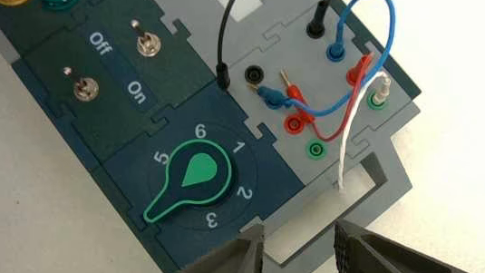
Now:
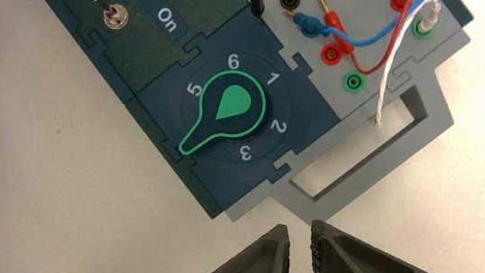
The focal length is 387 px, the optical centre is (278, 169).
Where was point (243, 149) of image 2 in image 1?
[209, 216]
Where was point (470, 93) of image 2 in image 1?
[425, 160]
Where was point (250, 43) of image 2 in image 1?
[217, 114]
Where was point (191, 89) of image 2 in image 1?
[158, 157]
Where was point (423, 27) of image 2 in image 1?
[377, 100]
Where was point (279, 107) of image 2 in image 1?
[245, 174]
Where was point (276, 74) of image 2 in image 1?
[241, 143]
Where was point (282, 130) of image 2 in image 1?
[248, 196]
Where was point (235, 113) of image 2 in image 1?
[201, 180]
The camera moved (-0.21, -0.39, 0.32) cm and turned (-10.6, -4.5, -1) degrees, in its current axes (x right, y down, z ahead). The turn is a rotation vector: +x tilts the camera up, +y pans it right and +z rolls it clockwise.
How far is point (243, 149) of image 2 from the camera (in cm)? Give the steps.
In image 1: (209, 216)
Lens distortion: small
With the camera's turn undone = (209, 216) rotated by (10.6, 4.5, 1) degrees = (240, 143)
Parallax in y = 143 - 149 = -6 px, too small to triangulate
Estimated depth ~ 25.7 cm
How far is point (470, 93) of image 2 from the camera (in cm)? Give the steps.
In image 1: (425, 160)
Lens distortion: small
With the camera's turn undone = (425, 160) rotated by (10.6, 4.5, 1) degrees = (465, 89)
Parallax in x = 465 - 470 = -5 px, too small to triangulate
Estimated depth ~ 33.6 cm
